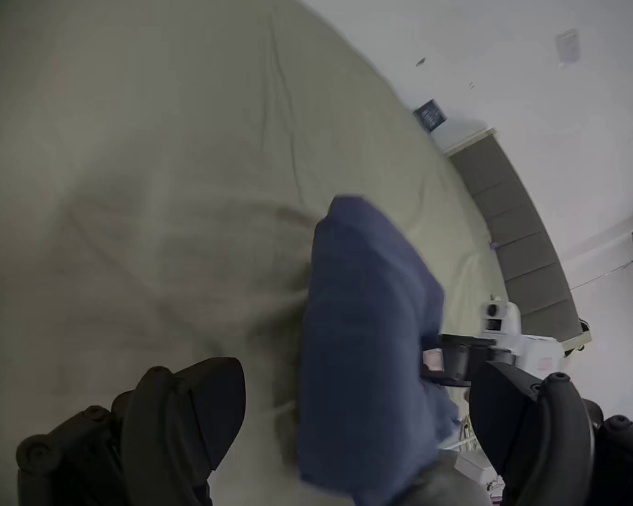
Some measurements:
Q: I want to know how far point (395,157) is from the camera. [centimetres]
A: Maybe 46.5 centimetres.
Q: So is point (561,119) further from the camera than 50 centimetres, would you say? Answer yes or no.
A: yes
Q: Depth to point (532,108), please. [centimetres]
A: Depth: 97.5 centimetres.
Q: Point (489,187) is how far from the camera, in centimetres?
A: I'd say 105.0 centimetres.
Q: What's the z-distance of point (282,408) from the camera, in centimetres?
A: It's 13.3 centimetres away.
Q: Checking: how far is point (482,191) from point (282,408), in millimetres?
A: Somewhere around 1308 millimetres.
